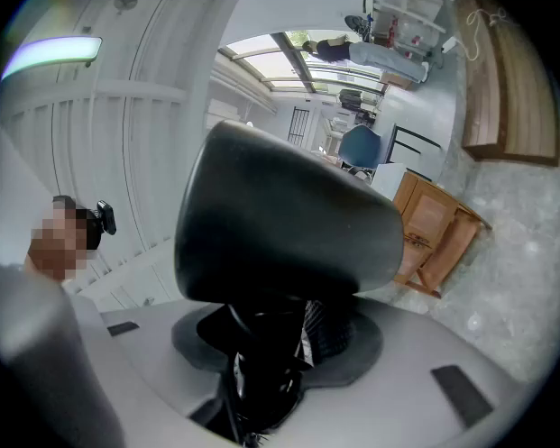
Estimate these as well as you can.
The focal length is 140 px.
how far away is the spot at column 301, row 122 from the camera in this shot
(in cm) Somewhere near 543.3 centimetres.
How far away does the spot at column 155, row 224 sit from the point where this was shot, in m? About 1.448 metres.
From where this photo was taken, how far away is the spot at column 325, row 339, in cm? About 6.6 centimetres from the camera.
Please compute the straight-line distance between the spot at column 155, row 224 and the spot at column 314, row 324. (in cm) Straight line: 218.3 centimetres.
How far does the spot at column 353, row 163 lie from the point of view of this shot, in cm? 122.2 centimetres or so.
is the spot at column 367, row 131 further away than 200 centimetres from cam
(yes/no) no
